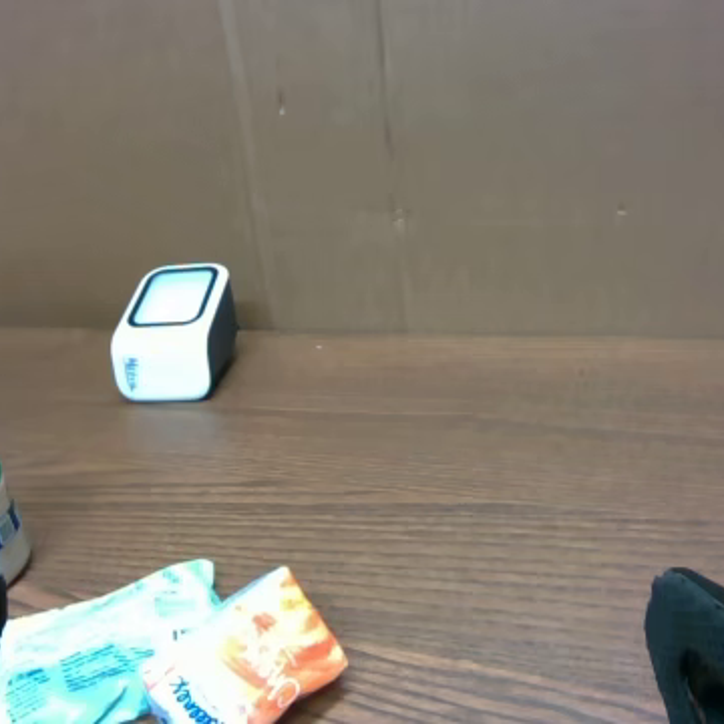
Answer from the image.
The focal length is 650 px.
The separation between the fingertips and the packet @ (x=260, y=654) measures 203 mm.
